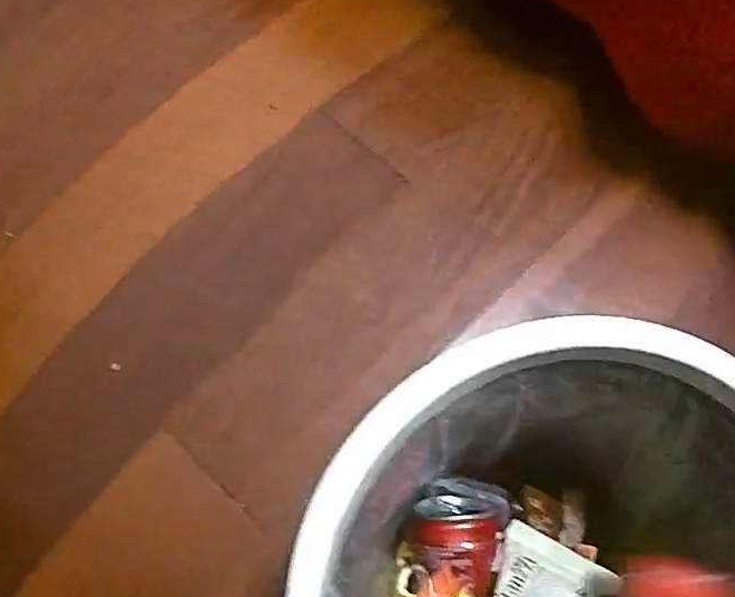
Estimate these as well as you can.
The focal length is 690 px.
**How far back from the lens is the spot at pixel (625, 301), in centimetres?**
about 55.7 centimetres

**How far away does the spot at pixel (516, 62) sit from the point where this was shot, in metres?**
about 0.643 metres

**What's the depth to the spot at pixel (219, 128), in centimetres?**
about 62.2 centimetres

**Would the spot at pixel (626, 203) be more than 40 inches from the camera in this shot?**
no

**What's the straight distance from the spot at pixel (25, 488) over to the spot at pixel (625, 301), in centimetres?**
about 53.7 centimetres

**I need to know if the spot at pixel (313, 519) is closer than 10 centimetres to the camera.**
no

